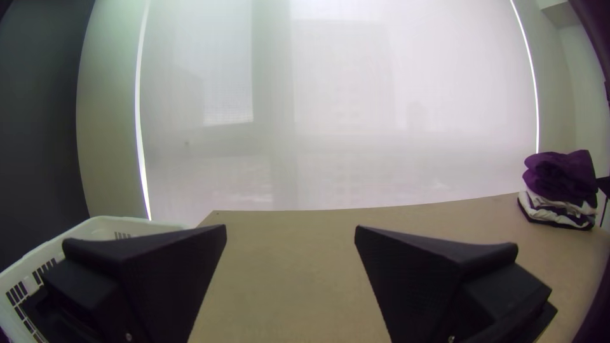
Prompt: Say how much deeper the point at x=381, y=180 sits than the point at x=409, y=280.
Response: 60.9 centimetres.

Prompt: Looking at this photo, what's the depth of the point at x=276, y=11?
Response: 55.2 centimetres.

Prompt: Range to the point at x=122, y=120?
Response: 68.2 centimetres.

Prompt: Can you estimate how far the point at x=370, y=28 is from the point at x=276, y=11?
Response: 30.4 centimetres.

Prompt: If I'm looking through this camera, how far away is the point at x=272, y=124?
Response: 64.8 centimetres.

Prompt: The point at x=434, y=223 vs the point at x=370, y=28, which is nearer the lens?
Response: The point at x=434, y=223.

